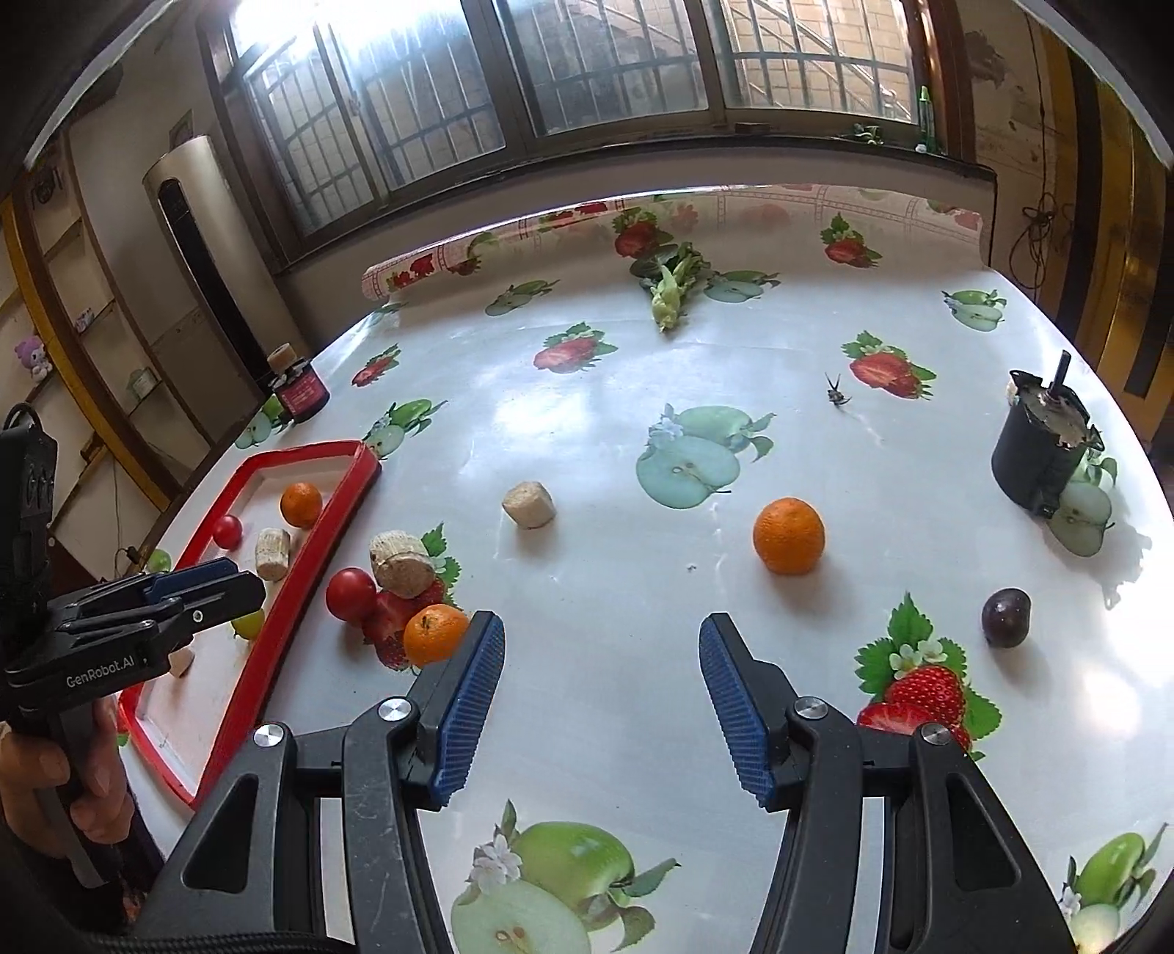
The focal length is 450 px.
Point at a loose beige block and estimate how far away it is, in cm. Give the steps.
Position in the image: (529, 503)
Edges: (514, 486), (545, 525)
Size in the image = sqrt((545 - 514)^2 + (525 - 486)^2) = 50 px
Real size: about 2.8 cm
Distance from the camera = focal length * real size / size in the image = 450 * 2.8 / 50 = 25.2 cm
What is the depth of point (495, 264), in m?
0.562
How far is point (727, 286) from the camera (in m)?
0.416
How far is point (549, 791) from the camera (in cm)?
16.0
